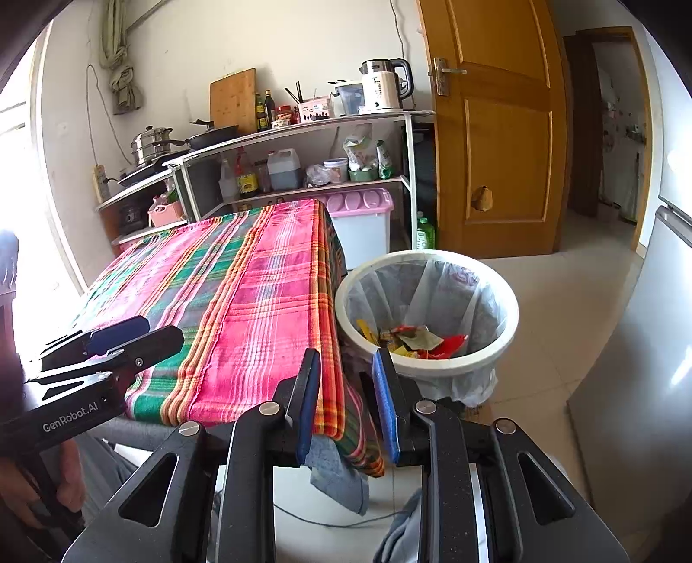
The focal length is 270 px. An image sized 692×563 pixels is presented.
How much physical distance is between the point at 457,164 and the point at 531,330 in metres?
0.747

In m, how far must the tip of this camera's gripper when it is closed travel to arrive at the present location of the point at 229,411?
0.106

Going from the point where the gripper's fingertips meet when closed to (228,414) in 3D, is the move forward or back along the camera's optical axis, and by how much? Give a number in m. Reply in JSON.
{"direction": "forward", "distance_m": 0.035}

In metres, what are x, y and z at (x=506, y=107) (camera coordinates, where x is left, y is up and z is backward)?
(-0.716, 0.810, -0.799)

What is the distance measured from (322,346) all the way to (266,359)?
5.0 centimetres

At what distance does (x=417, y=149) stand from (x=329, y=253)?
3.339 ft

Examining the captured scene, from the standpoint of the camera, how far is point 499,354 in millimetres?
239

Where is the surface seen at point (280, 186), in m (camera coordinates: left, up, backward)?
(0.334, 0.552, -1.293)

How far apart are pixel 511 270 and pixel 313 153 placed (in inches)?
47.69

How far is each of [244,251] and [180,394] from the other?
10.97 inches

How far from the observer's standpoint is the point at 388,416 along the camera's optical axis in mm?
79

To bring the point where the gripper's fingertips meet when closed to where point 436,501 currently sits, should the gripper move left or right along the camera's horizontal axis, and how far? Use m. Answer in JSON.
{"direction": "right", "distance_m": 0.019}

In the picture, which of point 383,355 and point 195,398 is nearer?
point 383,355

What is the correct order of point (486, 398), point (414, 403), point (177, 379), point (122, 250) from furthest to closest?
point (122, 250), point (486, 398), point (177, 379), point (414, 403)

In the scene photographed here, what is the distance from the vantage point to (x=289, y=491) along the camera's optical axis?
51.7cm

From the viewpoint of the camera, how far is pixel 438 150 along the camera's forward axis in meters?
0.958

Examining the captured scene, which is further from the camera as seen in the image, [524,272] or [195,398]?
[524,272]

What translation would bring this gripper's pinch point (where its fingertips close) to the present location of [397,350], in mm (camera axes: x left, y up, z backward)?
(-73, -46, -230)

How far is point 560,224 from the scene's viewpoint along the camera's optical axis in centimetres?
109.8

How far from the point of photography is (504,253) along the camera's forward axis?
1214 millimetres

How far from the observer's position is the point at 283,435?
6.8 centimetres

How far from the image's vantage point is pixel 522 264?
1169mm

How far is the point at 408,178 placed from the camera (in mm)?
1157

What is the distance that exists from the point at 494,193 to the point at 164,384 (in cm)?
133.2

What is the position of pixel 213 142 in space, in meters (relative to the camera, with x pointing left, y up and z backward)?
(0.622, 0.708, -1.010)

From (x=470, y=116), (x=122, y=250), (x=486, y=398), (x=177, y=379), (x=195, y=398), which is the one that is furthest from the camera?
(x=122, y=250)

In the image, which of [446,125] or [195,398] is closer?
[195,398]
